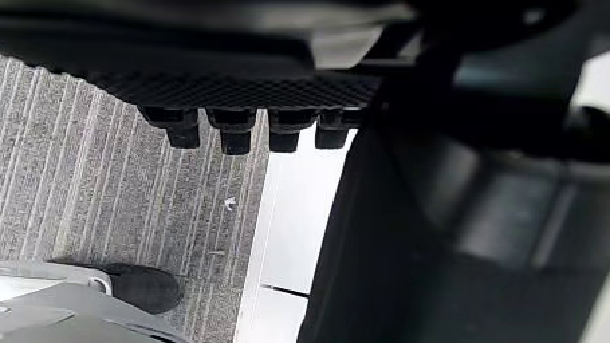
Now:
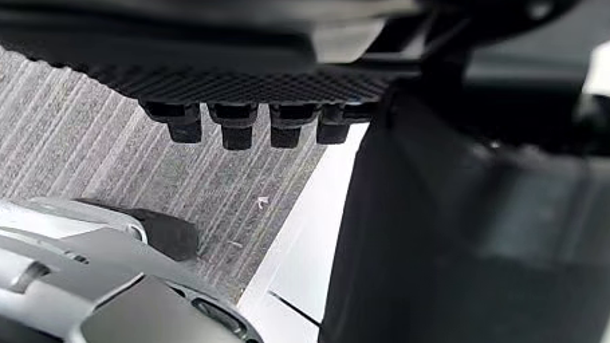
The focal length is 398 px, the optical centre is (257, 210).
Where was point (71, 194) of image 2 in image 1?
[41, 257]
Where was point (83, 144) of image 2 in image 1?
[38, 205]
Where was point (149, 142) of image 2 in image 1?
[101, 183]
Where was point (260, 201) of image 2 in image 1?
[228, 204]
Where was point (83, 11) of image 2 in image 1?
on the gripper
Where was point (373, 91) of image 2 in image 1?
on the gripper
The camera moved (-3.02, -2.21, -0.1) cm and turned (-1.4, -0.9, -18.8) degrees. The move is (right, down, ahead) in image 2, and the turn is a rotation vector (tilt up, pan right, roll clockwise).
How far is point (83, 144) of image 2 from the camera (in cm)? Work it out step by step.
In image 1: (38, 205)
Lens distortion: small
Corrected for the turn = (38, 205) rotated by (1.4, 0.9, 18.8) degrees = (60, 127)
Parallax in x = 60 - 83 = -23 px
Pixels from centre = 60 - 257 = -197 px
Depth = (focal length * move right - pixels from centre * move ahead) / parallax = (398 * (-3.02) - (-197) * (-0.1)) / (-23) = (-1201.96 - 19.7) / (-23) = -1221.66 / (-23) = 53.1 cm
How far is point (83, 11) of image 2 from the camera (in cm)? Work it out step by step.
In image 1: it moves with the camera, so can't triangulate
Estimated depth ≈ 5.1 cm
